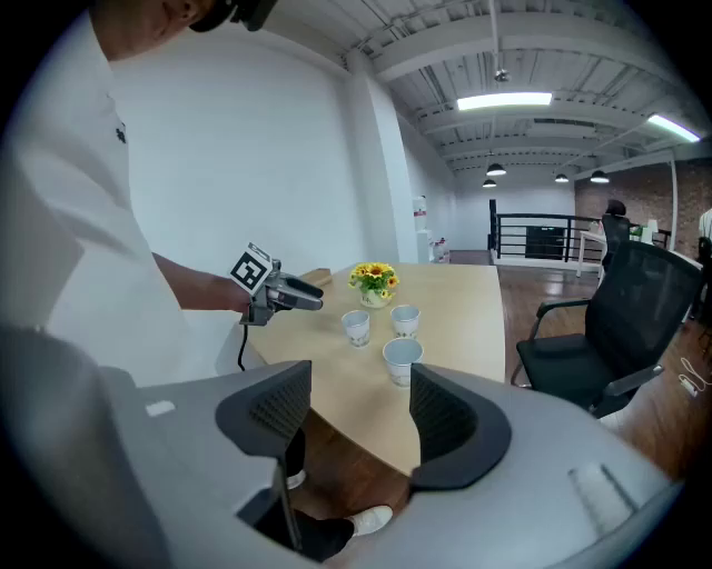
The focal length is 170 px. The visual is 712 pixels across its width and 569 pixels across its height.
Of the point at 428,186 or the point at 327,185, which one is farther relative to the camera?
the point at 428,186

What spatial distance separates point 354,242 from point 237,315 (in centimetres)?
101.1

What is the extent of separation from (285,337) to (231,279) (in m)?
0.326

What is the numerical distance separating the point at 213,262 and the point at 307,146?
37.84 inches

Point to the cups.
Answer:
(401,360)

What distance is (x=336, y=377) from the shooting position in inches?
14.17

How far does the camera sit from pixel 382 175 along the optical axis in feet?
4.221

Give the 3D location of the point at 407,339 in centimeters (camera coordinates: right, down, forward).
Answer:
(10.1, 11.6, 32.3)

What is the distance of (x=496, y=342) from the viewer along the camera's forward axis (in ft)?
1.112

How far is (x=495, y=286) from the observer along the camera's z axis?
589 millimetres

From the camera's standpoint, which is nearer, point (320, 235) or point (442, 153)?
point (320, 235)

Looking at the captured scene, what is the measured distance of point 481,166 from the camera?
12.656ft

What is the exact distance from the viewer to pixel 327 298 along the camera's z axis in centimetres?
79.9

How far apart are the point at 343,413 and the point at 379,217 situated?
1.457m

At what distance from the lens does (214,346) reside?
624 millimetres

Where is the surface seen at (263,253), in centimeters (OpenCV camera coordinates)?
(-18.5, -5.6, 30.2)

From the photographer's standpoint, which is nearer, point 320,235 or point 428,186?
point 320,235

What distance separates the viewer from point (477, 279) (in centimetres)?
68.1
